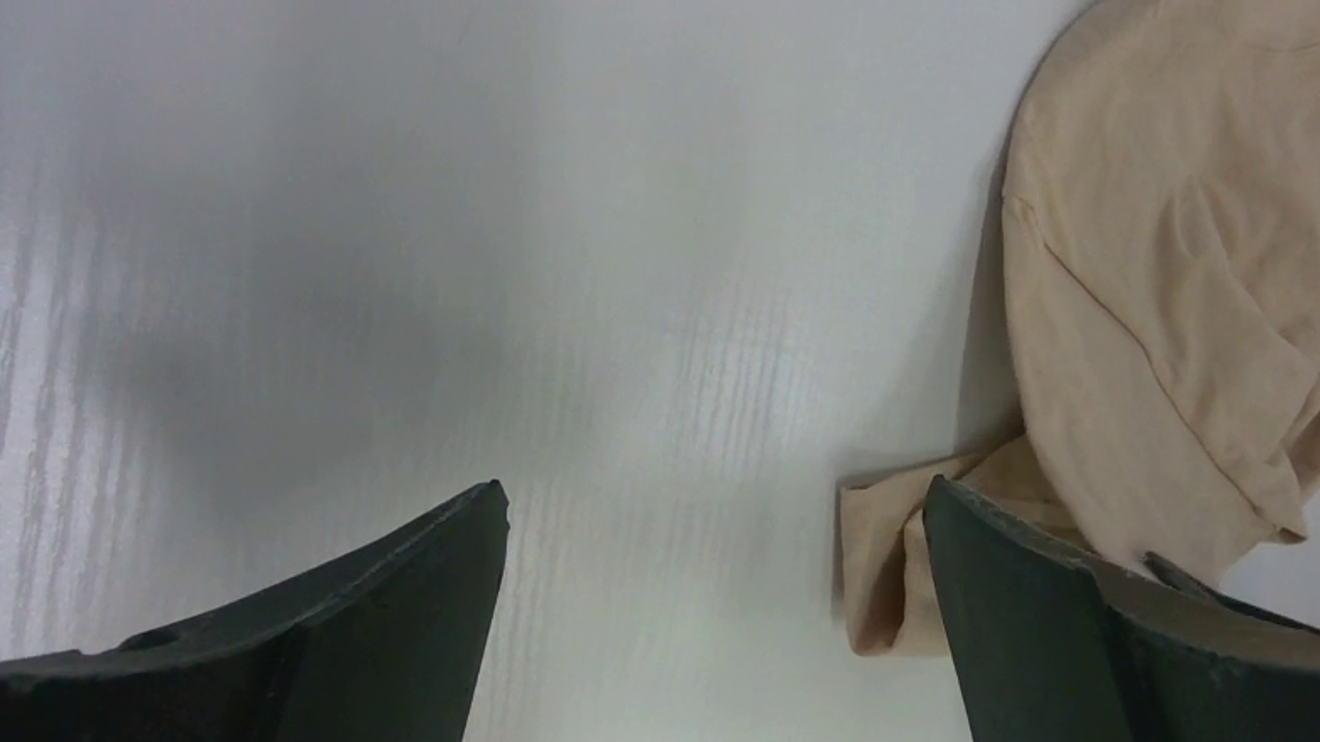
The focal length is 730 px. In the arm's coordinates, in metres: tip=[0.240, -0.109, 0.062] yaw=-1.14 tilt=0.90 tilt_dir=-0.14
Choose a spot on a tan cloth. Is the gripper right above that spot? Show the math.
Tan cloth: pixel (1216, 222)
Going straight down, the gripper lands at: (601, 450)
Error right in the picture ≈ 0.291 m
Error up in the picture ≈ 0.072 m
Picture right, in the arm's axes = (cos(yaw), sin(yaw)) = (cos(-1.14), sin(-1.14)) = (0.418, -0.909)
Picture up, in the arm's axes = (-sin(yaw), cos(yaw)) = (0.909, 0.418)
Move = error right · picture right + error up · picture up = 0.291 · (0.418, -0.909) + 0.072 · (0.909, 0.418) = (0.187, -0.234) m
Goal = tip + move = (0.240, -0.109) + (0.187, -0.234) = (0.427, -0.343) m
Distance to move = √(0.187² + (-0.234)²) = 0.300 m
Lined up (within 0.02 m)? 0.300 ≥ 0.02, so no
